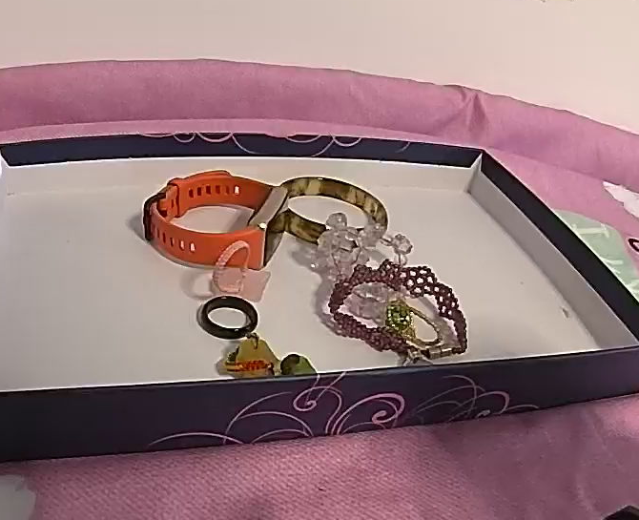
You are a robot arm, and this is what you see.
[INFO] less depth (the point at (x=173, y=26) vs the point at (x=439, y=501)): the point at (x=439, y=501)
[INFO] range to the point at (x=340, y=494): 7 in
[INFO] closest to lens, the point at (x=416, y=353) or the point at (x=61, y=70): the point at (x=416, y=353)
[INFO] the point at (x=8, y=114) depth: 14 in
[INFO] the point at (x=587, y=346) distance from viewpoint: 11 in
